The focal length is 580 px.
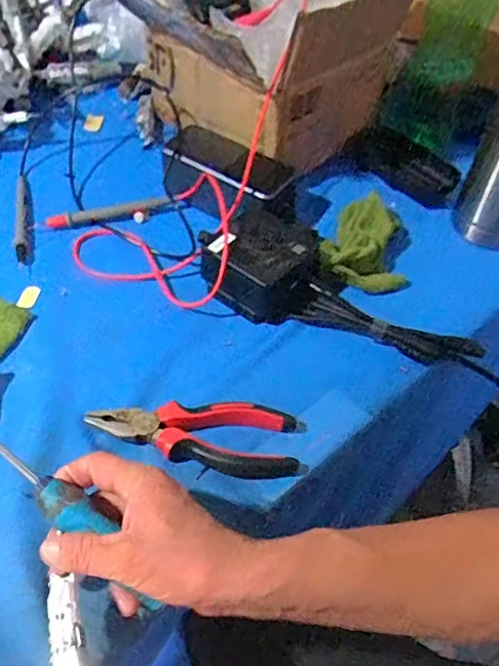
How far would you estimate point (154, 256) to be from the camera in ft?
1.913

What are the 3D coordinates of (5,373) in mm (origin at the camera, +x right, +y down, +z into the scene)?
(-202, 38, 479)

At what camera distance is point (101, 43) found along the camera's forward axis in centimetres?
79.9

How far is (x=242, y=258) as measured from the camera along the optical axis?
1.710ft

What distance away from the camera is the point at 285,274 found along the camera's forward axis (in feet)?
1.710

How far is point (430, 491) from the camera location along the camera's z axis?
100.8cm

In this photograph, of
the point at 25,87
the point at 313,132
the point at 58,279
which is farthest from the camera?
the point at 25,87

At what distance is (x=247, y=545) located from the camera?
1.027ft

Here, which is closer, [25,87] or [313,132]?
[313,132]

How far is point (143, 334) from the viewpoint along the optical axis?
0.512m

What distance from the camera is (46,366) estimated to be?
0.492 metres

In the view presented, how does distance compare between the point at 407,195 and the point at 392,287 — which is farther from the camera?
the point at 407,195

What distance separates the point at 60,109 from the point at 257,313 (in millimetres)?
372

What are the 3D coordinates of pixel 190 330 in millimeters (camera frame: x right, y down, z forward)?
(-53, 6, 523)

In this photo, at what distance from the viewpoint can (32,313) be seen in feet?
1.710

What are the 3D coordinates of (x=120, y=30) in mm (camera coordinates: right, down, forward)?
(-152, -326, 782)

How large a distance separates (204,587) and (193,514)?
4.2 cm

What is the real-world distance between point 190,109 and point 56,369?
12.86 inches

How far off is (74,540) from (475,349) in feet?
1.214

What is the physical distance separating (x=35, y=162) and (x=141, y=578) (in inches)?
19.82

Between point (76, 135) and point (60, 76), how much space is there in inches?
3.53

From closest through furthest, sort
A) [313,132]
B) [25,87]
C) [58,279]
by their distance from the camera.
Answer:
[58,279]
[313,132]
[25,87]
